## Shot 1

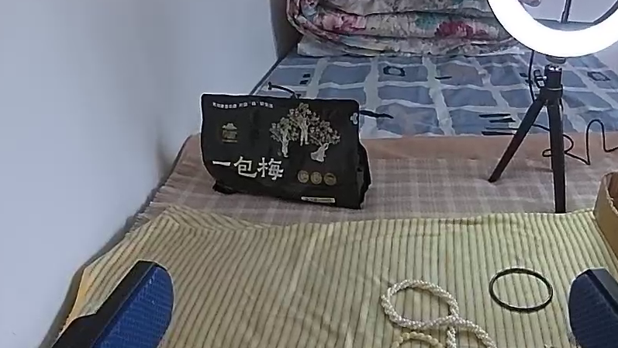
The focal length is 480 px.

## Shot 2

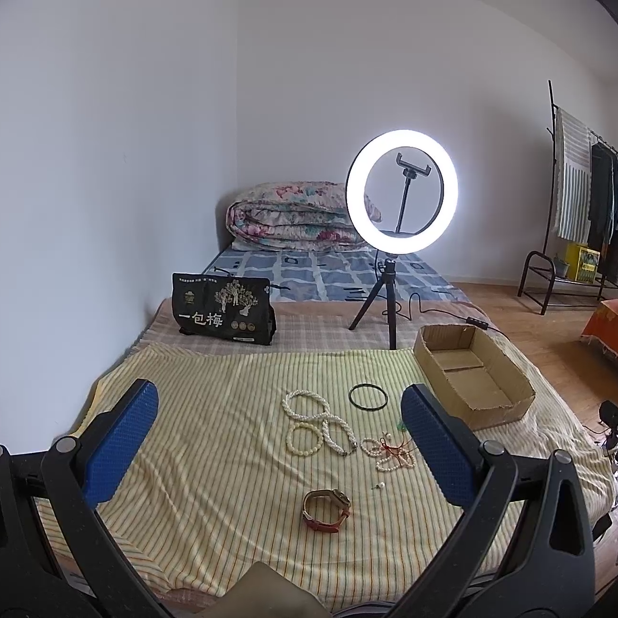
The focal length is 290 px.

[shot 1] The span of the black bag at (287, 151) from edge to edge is 0.147 m.
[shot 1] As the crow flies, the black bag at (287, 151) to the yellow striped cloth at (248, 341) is 0.281 m.
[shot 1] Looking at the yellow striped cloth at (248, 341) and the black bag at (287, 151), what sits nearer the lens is the yellow striped cloth.
